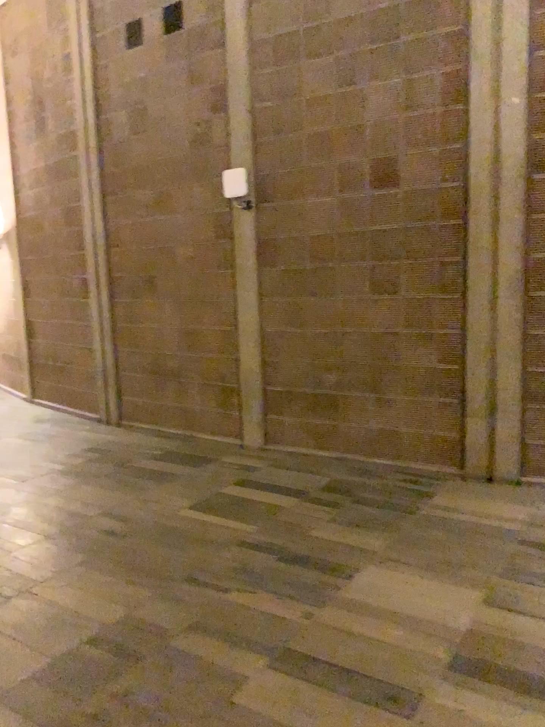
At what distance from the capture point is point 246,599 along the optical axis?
9.28ft

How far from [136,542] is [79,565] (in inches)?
14.1

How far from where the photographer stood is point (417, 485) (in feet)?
13.9

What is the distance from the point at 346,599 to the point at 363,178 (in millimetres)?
2968

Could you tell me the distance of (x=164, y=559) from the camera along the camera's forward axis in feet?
10.7

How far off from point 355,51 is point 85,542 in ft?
12.4

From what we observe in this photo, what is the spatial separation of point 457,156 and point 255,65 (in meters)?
1.81

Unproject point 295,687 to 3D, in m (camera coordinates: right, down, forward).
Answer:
(0.09, 1.21, 2.20)

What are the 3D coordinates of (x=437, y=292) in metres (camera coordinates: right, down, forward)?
(1.18, -0.45, 4.30)

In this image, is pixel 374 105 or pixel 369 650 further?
pixel 374 105

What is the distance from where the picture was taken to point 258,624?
103 inches

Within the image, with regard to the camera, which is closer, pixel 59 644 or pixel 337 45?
pixel 59 644

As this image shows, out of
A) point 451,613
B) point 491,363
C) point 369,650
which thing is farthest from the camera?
point 491,363

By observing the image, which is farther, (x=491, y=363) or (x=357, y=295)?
(x=357, y=295)

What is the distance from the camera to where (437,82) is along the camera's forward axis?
162 inches

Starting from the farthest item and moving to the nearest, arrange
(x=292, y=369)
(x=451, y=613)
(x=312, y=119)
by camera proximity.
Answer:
(x=292, y=369)
(x=312, y=119)
(x=451, y=613)

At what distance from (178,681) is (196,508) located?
172cm

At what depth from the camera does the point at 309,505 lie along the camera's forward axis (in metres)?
3.96

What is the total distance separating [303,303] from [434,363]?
114 cm

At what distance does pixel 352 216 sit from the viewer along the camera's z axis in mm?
4543

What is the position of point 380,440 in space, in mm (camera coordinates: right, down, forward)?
(844, 655, 4668)

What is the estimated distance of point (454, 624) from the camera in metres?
2.55

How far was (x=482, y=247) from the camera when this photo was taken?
4.09 meters
